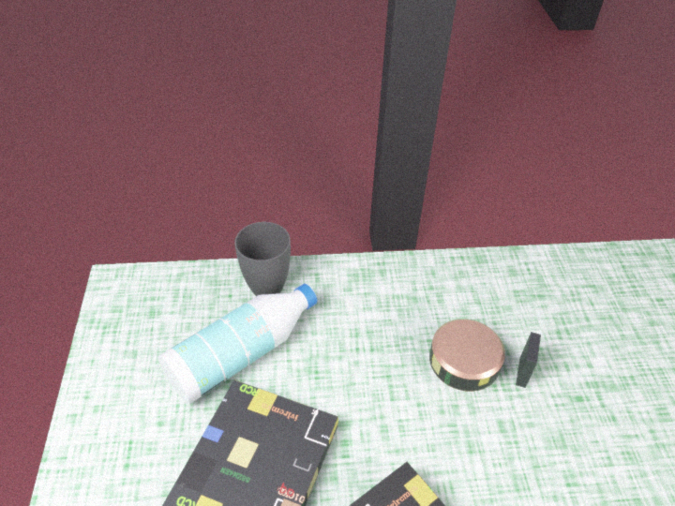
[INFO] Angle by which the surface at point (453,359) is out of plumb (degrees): 90
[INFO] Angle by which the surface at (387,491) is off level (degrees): 0
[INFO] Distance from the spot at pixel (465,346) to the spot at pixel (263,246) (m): 0.286
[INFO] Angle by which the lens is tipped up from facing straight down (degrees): 43
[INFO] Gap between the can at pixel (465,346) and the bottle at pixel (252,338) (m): 0.149
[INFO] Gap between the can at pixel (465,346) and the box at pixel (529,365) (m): 0.021
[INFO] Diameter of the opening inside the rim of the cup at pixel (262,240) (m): 0.064
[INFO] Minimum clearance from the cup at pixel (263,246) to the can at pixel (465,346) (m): 0.199
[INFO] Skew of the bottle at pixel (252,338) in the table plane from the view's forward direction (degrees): 48
